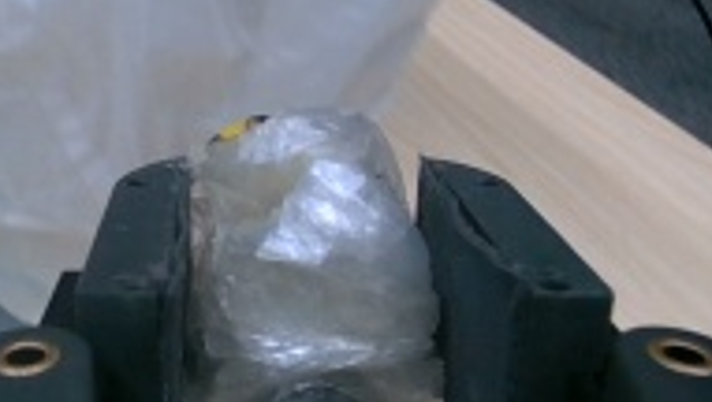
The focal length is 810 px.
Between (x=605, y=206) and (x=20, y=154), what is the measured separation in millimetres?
328

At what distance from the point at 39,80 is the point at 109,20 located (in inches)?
1.32

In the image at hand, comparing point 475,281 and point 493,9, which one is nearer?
point 475,281

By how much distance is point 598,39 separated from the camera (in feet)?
5.347

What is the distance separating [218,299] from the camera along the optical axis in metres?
0.092

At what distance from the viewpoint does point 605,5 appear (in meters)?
1.704

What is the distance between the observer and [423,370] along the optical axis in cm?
9.5

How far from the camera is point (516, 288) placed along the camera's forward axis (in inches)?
3.06

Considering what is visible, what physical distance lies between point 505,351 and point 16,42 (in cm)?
16.7

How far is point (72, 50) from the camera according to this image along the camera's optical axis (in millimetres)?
205

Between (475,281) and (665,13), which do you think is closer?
(475,281)

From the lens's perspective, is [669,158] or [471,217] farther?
[669,158]

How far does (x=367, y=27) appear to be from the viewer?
0.253m

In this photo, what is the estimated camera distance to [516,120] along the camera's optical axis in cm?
49.9

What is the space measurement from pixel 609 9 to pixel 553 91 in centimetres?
127.2

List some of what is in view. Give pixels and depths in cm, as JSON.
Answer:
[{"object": "translucent white bag", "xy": [61, 5], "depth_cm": 19.2}]

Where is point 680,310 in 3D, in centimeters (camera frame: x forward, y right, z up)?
(42.4, 15.5, -5.3)

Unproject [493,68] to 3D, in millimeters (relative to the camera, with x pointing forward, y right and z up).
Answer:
(528, 85, 84)
